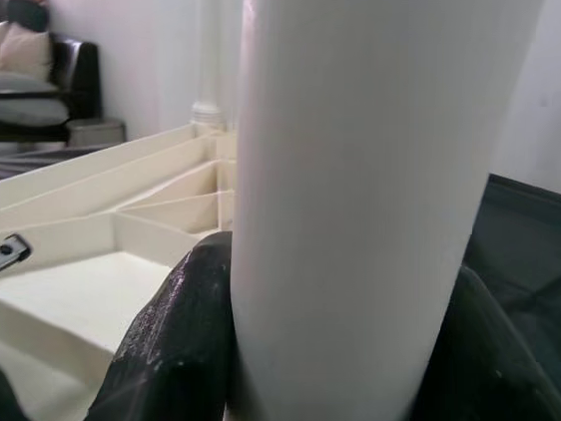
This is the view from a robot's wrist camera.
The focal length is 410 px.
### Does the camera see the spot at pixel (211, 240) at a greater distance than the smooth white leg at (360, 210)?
yes

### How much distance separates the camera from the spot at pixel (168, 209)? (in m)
I'd estimate 0.357 m.

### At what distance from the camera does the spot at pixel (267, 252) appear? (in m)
I'd say 0.055 m.

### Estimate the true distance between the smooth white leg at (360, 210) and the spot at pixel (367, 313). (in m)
My estimate is 0.014 m.

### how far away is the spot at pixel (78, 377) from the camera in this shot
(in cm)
I'd say 26.3 cm.

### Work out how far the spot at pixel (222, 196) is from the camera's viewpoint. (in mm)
Estimated at 393 mm.

